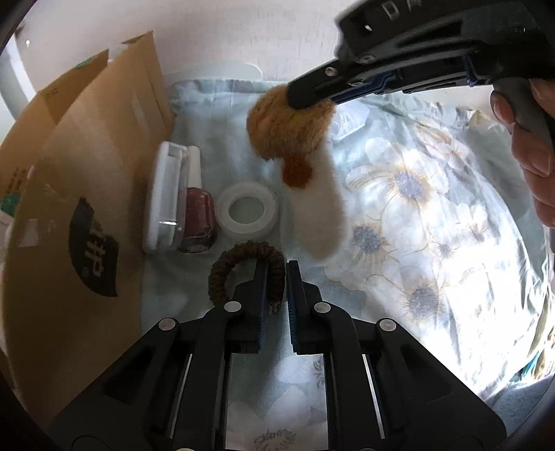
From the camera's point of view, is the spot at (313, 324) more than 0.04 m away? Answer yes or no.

Yes.

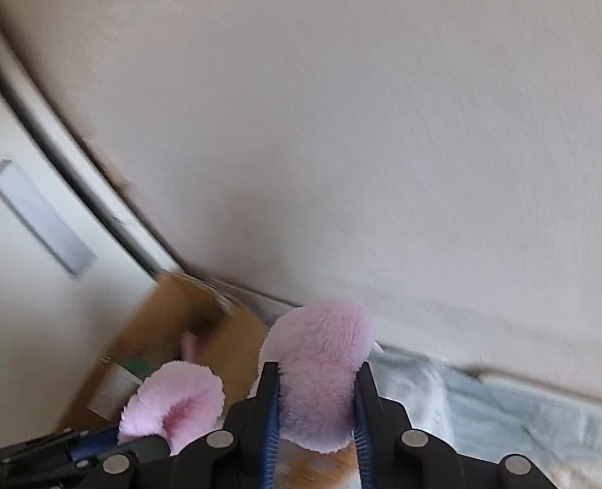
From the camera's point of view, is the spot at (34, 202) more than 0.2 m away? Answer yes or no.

Yes.

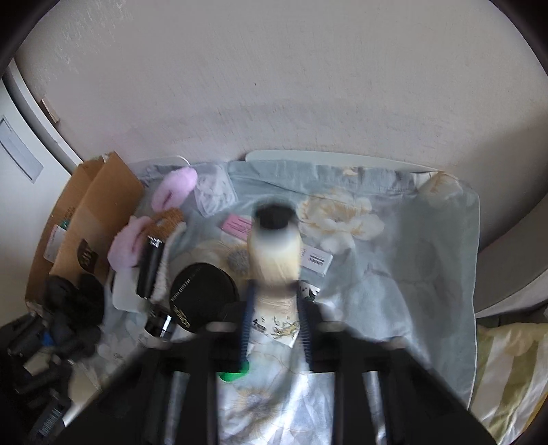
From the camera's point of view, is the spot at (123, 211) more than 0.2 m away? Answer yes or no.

Yes.

